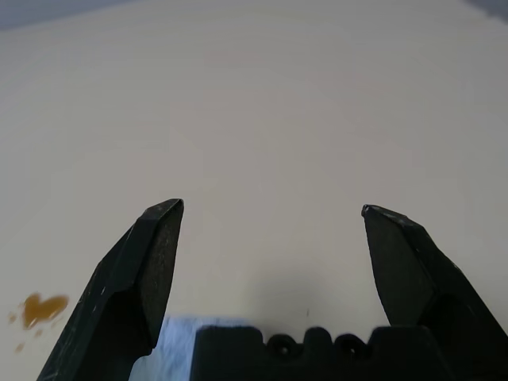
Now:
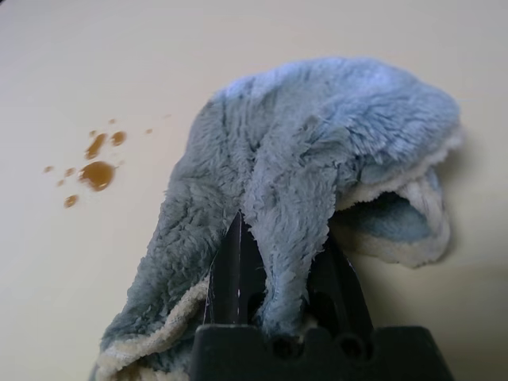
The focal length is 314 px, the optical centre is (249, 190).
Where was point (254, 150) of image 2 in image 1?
out of view
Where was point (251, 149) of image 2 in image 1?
out of view
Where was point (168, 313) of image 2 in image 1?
out of view
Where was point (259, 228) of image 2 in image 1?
out of view
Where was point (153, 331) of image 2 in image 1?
out of view
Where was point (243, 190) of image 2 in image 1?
out of view
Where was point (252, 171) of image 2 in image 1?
out of view
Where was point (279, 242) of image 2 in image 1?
out of view
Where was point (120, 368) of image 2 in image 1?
out of view
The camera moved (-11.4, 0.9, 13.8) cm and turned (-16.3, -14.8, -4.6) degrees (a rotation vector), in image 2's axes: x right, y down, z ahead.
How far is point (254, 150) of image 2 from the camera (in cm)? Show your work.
In image 1: out of view, so can't triangulate
Depth by eye ~ 10.9 cm
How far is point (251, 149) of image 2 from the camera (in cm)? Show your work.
In image 1: out of view, so can't triangulate
Depth by eye ~ 10.9 cm
